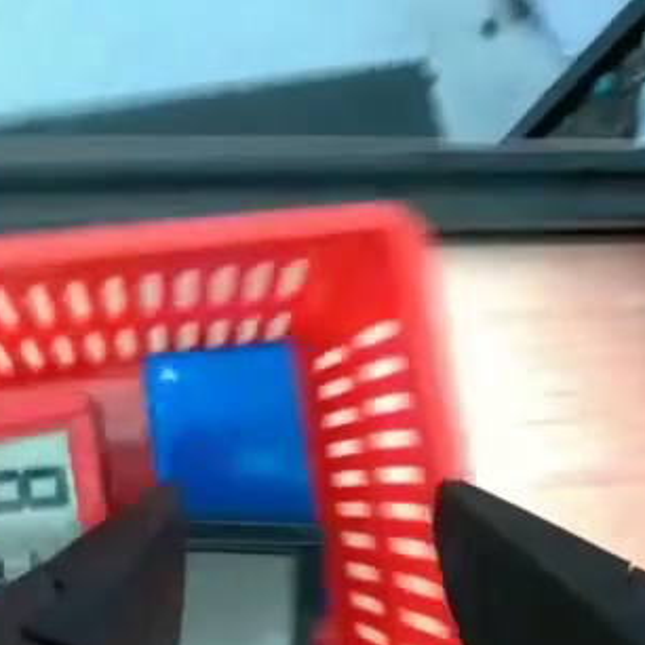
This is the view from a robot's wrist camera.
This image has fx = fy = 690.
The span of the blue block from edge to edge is three centimetres.
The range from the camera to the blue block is fifteen centimetres.
